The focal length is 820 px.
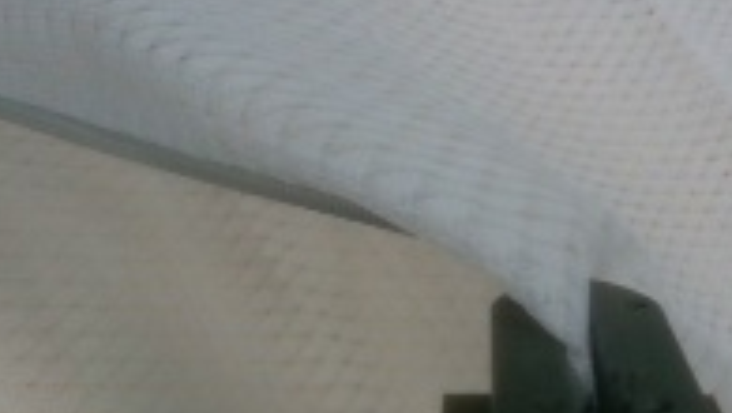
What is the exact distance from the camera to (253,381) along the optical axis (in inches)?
7.48

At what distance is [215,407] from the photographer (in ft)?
0.610

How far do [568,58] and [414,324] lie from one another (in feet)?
0.350

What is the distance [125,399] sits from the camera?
0.607 feet

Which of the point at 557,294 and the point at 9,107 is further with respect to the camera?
the point at 9,107

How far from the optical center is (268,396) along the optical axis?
0.619 feet

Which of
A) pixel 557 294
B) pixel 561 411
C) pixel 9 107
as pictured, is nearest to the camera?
pixel 561 411

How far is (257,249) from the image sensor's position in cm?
20.6

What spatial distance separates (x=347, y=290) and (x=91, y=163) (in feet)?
0.228

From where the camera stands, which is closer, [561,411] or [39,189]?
[561,411]

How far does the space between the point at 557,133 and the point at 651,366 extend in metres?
0.164

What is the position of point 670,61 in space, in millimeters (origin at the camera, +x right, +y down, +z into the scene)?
(100, -48, 262)

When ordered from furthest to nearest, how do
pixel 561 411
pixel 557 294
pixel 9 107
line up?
pixel 9 107, pixel 557 294, pixel 561 411

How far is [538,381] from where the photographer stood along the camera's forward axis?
82mm

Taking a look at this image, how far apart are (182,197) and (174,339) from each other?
1.47 inches

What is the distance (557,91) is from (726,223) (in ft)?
0.212

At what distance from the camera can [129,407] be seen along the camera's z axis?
0.605 ft

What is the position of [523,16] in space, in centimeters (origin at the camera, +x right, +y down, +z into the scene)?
(5.1, -6.0, 26.1)

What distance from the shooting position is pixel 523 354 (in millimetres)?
88

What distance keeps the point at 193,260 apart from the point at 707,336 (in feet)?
0.446

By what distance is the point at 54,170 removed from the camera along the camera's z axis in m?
0.211

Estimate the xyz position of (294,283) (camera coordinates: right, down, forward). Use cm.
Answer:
(-1.7, 1.9, 20.3)
